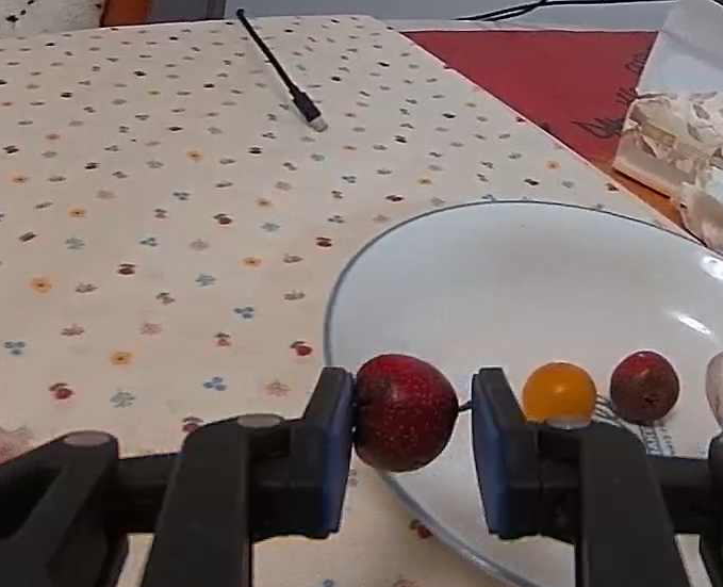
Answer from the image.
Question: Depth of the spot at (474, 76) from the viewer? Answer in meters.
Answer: 0.574 meters

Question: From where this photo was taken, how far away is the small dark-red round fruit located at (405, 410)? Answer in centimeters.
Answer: 14.6 centimeters

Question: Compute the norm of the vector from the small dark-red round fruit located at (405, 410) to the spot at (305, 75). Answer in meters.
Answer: 0.403 meters

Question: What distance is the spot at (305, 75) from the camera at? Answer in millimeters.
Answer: 511 millimeters

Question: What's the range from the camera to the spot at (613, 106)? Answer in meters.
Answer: 0.581 meters

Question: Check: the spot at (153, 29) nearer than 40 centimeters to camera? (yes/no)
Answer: no

